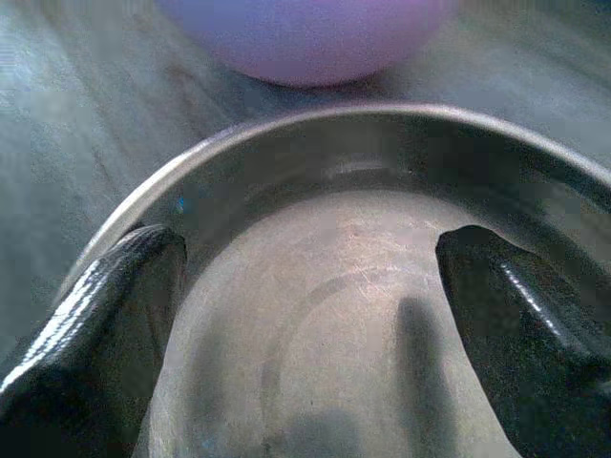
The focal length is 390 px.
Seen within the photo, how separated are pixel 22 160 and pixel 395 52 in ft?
0.47

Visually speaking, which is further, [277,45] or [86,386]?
[277,45]

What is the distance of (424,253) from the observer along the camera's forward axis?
0.12m

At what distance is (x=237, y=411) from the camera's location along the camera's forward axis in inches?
3.88

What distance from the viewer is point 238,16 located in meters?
0.10

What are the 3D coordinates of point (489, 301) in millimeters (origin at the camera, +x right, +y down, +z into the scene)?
(35, 15, 74)

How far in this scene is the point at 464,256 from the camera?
0.277ft

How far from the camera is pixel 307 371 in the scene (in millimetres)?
103

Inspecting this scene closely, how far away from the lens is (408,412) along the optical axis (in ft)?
0.32

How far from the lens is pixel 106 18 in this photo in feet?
0.65

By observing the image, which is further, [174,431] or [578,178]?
[578,178]

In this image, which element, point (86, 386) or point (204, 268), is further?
point (204, 268)

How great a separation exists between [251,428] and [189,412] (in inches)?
0.65

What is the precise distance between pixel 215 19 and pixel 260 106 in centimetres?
5.1

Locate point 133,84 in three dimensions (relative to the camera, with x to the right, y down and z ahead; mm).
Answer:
(-76, -61, 169)

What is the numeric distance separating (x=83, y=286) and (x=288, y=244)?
66mm

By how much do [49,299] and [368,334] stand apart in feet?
0.32

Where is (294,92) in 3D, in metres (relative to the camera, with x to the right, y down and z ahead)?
(-0.004, -0.055, 0.162)

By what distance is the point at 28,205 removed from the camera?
13.6cm

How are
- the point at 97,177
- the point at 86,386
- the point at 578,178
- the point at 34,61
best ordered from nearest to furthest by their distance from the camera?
1. the point at 86,386
2. the point at 578,178
3. the point at 97,177
4. the point at 34,61

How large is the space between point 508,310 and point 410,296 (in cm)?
4.5

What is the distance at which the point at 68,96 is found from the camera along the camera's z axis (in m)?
0.17

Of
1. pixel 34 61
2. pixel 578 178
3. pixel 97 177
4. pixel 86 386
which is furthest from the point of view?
pixel 34 61
